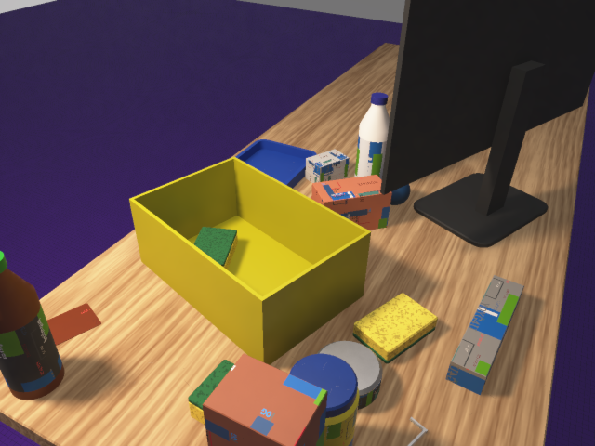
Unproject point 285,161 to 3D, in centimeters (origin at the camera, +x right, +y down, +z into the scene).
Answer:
(-2.5, -13.4, 112.1)

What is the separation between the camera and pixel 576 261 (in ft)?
6.47

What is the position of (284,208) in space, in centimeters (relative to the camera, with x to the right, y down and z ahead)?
(-2.0, -2.3, 82.9)

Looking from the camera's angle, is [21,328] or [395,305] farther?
[395,305]

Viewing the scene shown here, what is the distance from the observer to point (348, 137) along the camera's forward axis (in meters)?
1.23

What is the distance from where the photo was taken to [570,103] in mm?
1010

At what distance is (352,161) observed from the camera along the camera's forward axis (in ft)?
3.72

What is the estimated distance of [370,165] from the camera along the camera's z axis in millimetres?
980

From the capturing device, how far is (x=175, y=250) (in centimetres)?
72.0

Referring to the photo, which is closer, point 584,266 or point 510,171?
point 510,171

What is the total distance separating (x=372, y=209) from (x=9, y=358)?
57.9 centimetres

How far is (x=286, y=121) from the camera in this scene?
4.270 ft

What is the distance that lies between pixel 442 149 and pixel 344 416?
462 mm

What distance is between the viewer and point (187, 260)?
2.309 feet

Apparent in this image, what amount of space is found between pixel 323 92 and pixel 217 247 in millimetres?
795

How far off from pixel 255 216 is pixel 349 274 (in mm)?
249

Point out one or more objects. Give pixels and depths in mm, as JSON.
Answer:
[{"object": "box", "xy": [355, 200], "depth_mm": 873}, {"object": "monitor", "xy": [482, 101], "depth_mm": 805}, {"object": "bottle", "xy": [373, 137], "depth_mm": 948}]

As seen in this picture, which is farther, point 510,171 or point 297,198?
point 510,171
